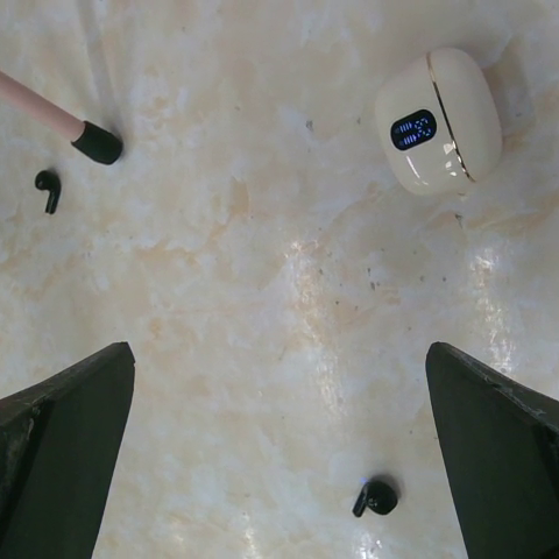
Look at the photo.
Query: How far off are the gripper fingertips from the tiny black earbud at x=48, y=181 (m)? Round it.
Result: 0.27 meters
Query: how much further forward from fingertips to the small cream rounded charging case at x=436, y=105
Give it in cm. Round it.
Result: 9 centimeters
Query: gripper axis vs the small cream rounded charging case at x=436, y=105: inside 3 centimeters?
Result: no
